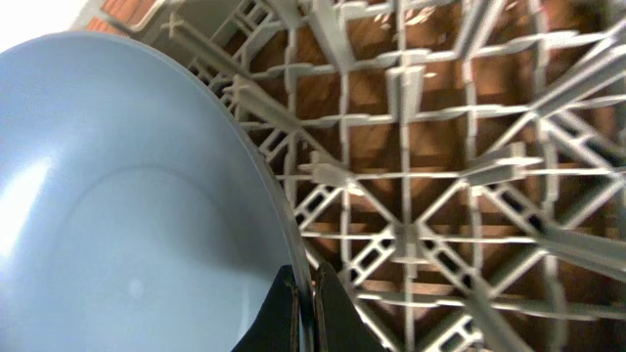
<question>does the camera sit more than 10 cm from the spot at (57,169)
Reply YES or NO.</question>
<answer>YES</answer>
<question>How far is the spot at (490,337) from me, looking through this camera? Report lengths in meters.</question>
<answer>0.153 m</answer>
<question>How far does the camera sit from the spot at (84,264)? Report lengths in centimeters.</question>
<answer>14.3 cm</answer>
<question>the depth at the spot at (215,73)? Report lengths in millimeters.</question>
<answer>236 mm</answer>
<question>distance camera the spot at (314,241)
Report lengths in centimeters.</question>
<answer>21.4 cm</answer>
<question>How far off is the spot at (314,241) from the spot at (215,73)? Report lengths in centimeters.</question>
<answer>14.2 cm</answer>
